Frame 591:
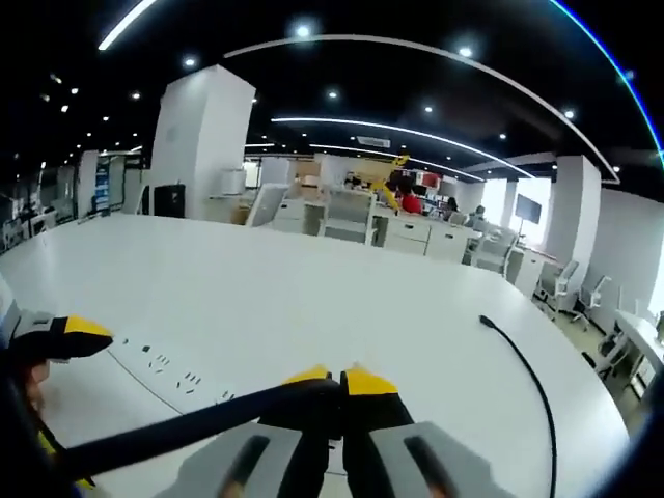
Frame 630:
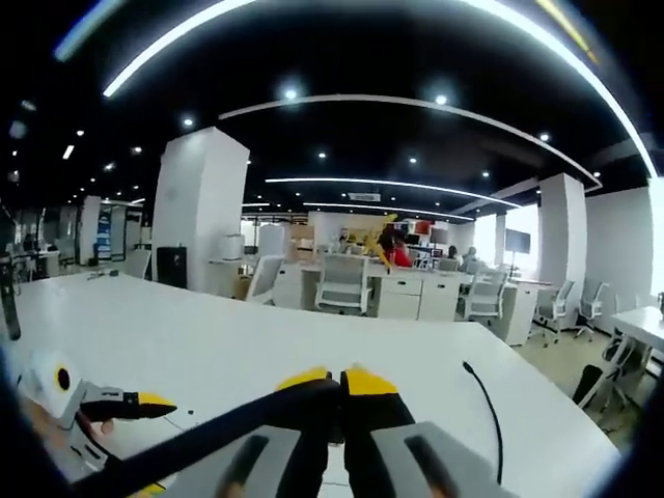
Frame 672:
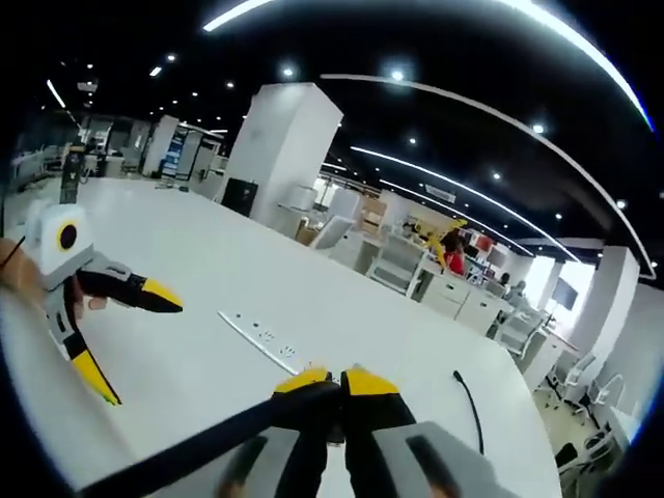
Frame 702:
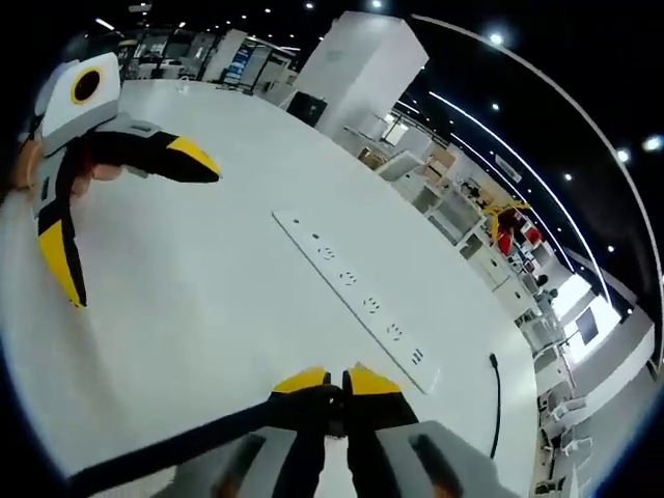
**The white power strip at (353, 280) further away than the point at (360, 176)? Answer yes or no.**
No

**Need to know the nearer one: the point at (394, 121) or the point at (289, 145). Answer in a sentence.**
The point at (289, 145) is nearer the lens.

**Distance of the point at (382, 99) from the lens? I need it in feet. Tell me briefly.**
7.9 ft.

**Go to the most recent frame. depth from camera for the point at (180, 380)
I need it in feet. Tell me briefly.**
Depth: 0.3 ft.

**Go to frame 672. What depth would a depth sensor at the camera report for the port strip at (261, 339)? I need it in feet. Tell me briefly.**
Roughly 1.0 ft from the viewpoint.

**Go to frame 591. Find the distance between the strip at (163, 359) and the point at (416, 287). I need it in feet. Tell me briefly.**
Looks like 1.4 ft.

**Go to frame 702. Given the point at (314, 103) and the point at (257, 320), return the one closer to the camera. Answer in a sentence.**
The point at (257, 320) is nearer the lens.

